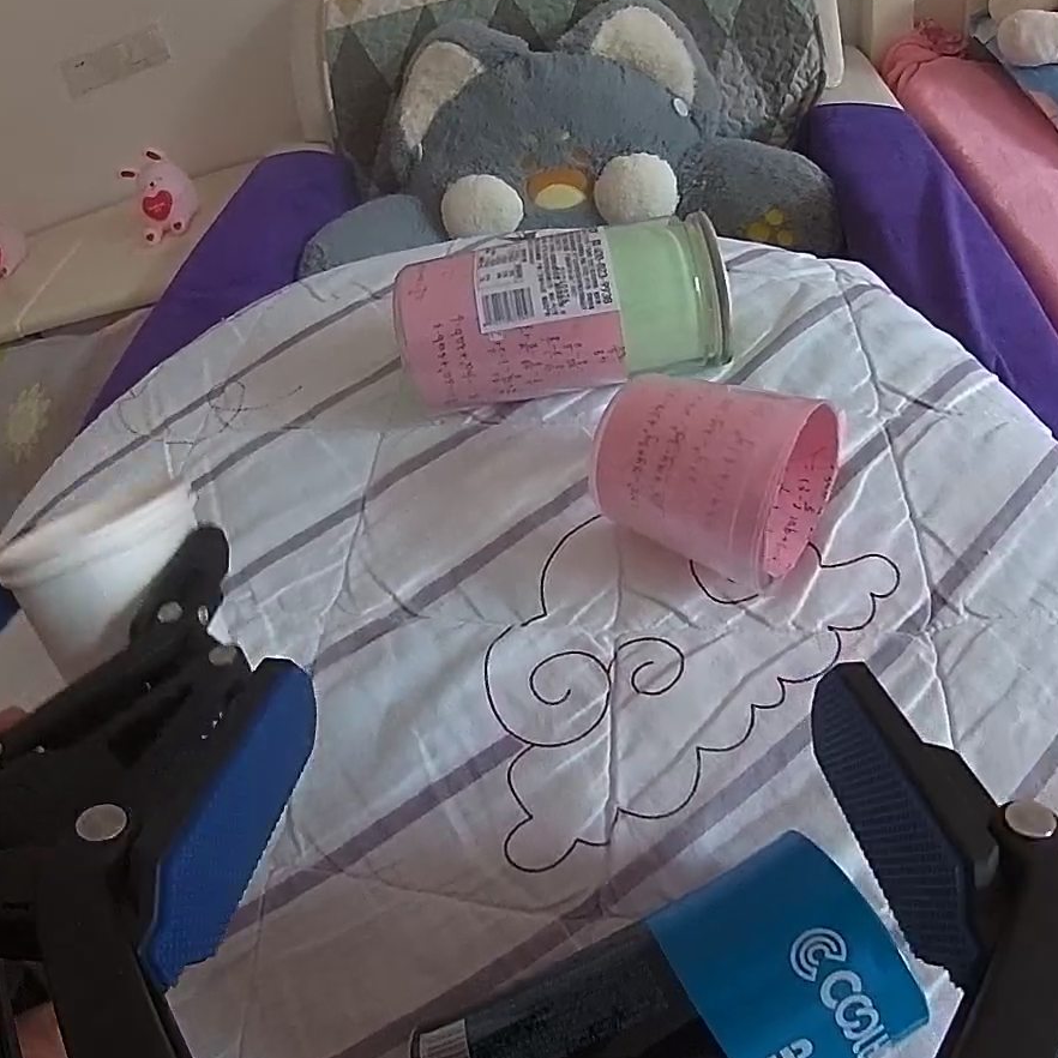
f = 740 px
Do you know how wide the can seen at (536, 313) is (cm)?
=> 6.7
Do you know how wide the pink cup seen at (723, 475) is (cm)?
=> 5.9
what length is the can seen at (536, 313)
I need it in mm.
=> 133
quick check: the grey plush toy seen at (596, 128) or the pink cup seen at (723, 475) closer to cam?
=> pink cup
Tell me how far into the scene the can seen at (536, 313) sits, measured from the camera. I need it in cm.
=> 28.3
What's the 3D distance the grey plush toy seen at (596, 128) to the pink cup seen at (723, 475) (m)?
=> 0.684
